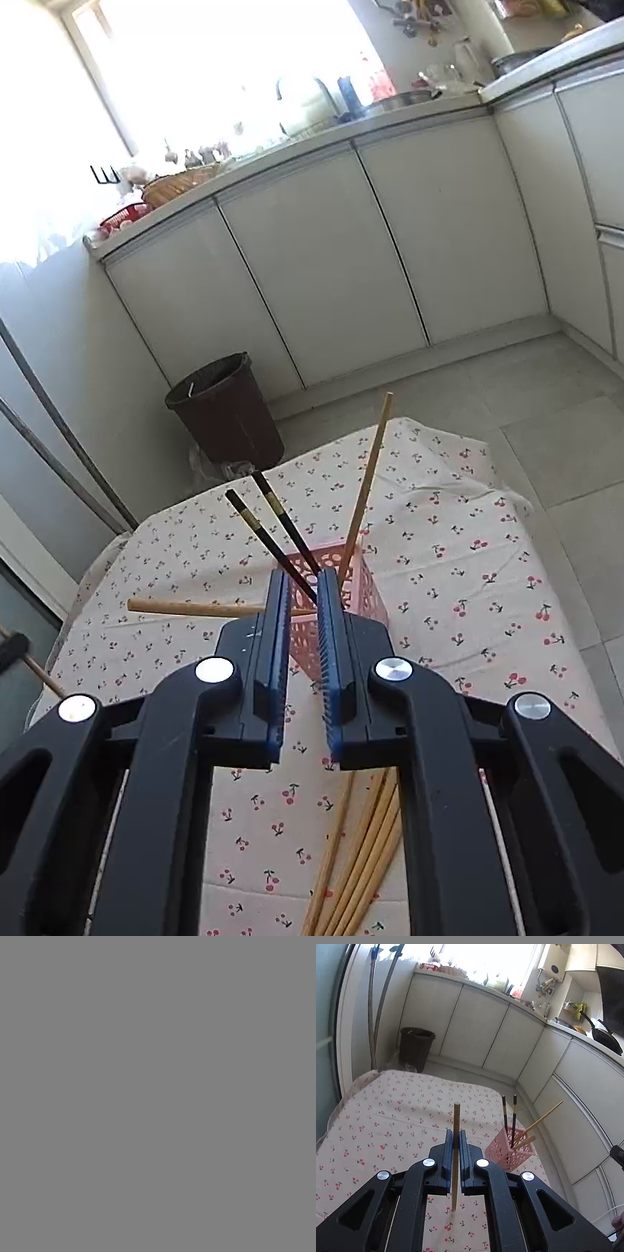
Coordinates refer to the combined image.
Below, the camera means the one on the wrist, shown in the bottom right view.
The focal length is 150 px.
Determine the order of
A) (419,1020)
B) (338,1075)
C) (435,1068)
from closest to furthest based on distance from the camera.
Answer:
(338,1075) → (419,1020) → (435,1068)

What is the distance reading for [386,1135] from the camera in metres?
0.296

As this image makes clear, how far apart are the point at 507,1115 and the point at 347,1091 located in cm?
57.0

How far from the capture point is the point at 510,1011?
1.036 meters

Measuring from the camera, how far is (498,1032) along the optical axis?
114.6cm

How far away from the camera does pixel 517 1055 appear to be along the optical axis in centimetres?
129.7

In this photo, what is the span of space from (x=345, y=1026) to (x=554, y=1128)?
1.170 m

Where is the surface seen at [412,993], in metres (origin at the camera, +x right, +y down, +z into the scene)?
(-0.425, -0.820, 0.858)

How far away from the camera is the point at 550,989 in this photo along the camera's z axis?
1.279 m

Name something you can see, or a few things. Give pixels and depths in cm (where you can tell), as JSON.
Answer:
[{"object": "cherry-print tablecloth", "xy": [380, 1133], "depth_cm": 29.2}, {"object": "wooden chopstick", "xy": [456, 1156]}, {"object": "pink perforated basket", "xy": [511, 1153], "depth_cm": 27.7}, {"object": "brown waste bin", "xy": [416, 1048], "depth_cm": 87.7}]

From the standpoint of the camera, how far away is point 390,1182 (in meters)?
0.060

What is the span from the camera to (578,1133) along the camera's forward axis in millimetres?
669

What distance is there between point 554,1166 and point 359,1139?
1.053 m

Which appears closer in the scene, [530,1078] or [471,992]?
[471,992]

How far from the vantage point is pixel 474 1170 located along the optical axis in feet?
0.264

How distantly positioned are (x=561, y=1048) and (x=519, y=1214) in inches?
46.81

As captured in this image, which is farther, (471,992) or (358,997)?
(471,992)

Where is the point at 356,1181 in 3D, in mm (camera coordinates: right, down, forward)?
(-212, 162, 180)
